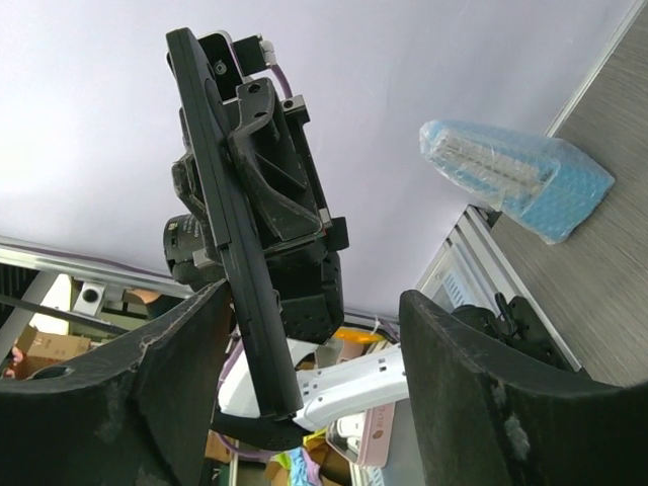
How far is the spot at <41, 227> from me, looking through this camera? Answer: Approximately 27.5 in.
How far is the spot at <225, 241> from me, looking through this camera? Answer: Approximately 5.6 in.
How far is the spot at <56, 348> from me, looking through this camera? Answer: Approximately 145.0 in.
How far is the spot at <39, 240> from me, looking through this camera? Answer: Approximately 28.1 in.
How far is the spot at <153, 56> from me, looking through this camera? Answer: Approximately 22.2 in.
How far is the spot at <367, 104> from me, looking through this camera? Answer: Approximately 25.0 in.
